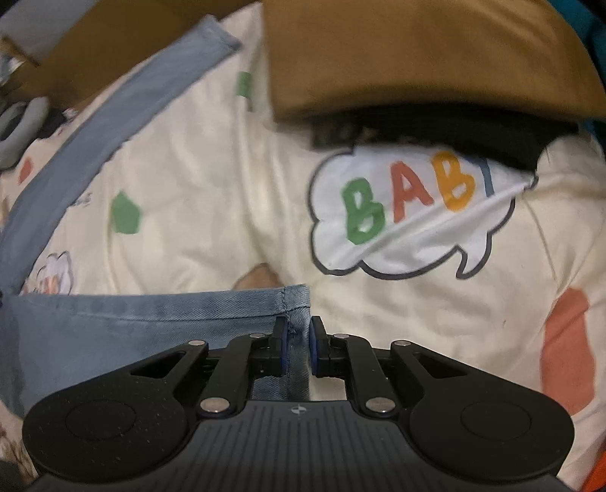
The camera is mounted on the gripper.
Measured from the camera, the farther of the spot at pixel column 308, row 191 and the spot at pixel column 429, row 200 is the spot at pixel column 308, row 191.
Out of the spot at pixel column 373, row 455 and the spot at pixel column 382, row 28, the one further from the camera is the spot at pixel column 382, row 28.
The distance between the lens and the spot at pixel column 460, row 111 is 0.148m.
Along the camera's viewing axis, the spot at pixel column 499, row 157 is 0.151m out.
